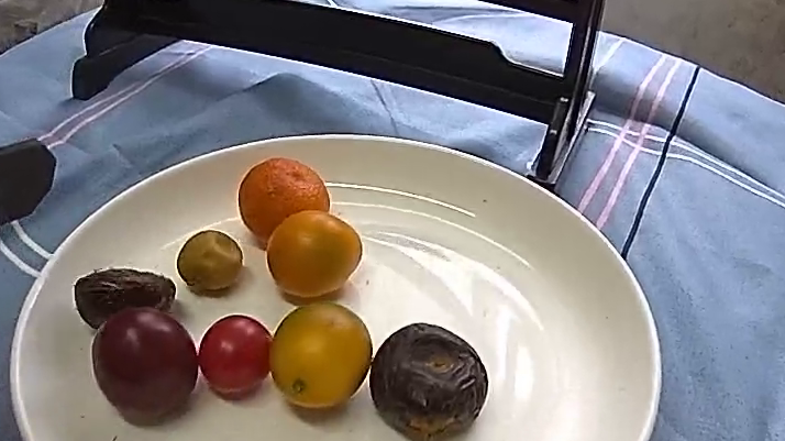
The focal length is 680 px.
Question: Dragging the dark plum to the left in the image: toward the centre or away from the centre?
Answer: away from the centre

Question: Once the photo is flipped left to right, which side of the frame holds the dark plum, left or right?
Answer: right

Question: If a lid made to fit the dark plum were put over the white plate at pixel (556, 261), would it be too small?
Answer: yes

